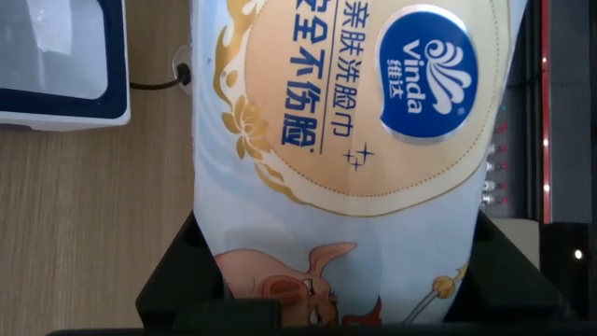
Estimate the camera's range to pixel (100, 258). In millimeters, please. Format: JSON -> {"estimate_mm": 262}
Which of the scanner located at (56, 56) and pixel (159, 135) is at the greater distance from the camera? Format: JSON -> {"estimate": "pixel (159, 135)"}
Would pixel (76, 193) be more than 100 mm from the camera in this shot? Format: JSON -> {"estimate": true}
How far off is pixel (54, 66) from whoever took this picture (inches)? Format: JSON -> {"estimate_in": 6.7}
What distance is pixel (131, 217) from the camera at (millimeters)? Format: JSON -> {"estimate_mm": 292}
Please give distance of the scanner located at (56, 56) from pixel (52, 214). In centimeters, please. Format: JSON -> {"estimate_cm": 11.9}
